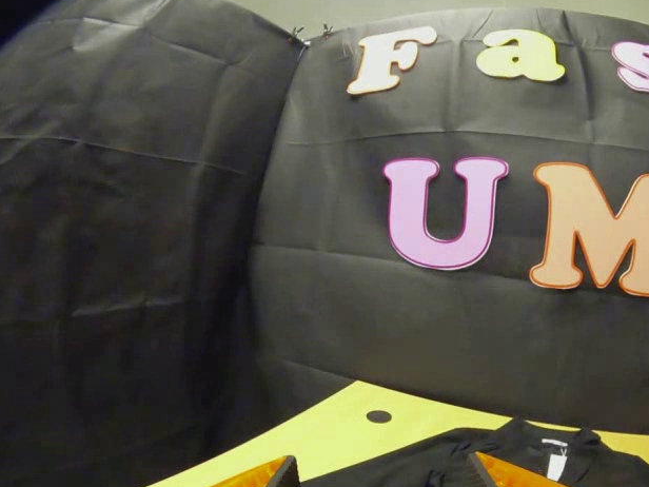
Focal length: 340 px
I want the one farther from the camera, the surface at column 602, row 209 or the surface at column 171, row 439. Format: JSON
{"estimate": "surface at column 171, row 439"}
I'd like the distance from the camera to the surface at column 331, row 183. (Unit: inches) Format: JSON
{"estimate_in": 37.3}
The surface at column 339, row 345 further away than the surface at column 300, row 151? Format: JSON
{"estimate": false}
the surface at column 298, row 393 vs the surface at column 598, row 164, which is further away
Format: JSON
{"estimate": "surface at column 298, row 393"}
